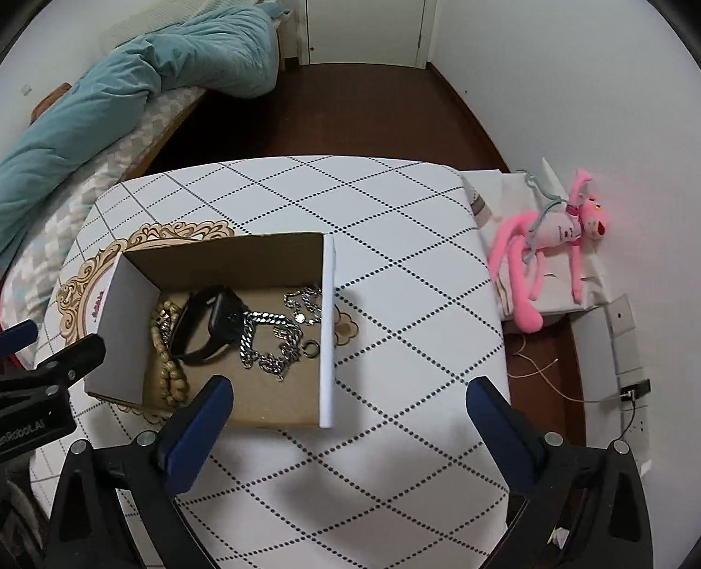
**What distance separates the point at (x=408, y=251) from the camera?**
26.1 cm.

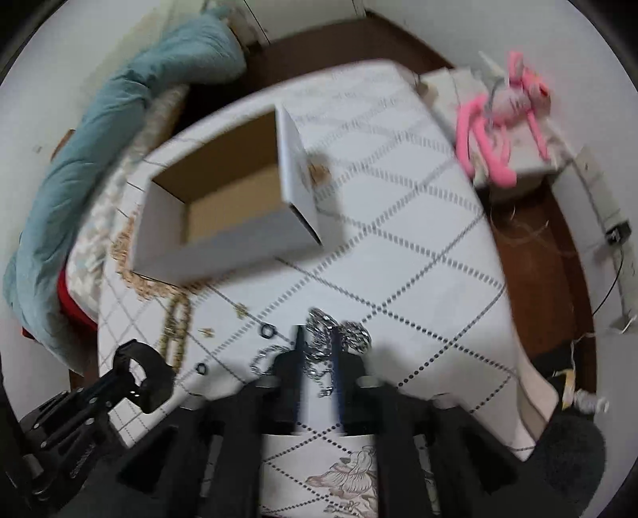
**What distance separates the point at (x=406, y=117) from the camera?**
22.5 cm.

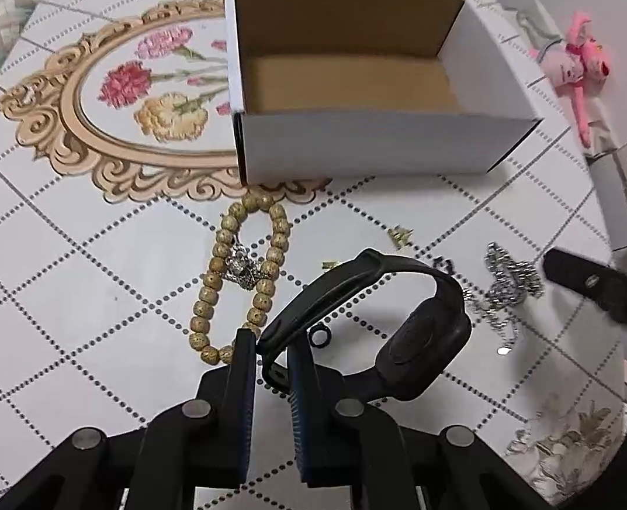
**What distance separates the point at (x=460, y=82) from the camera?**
24.5 cm.

